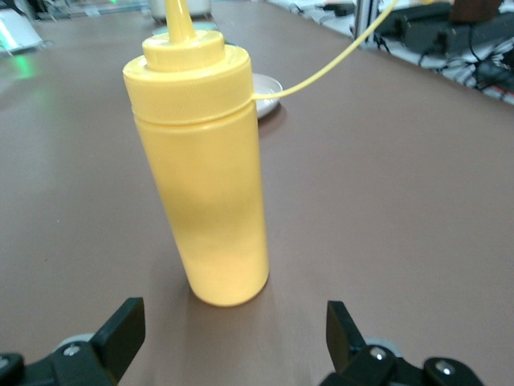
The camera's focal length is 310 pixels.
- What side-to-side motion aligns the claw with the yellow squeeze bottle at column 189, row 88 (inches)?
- left by 0.7 inches
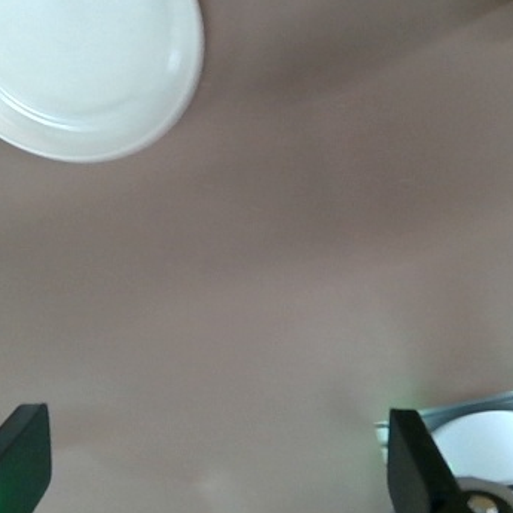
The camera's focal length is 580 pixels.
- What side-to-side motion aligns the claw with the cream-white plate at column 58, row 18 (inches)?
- left by 5.3 inches
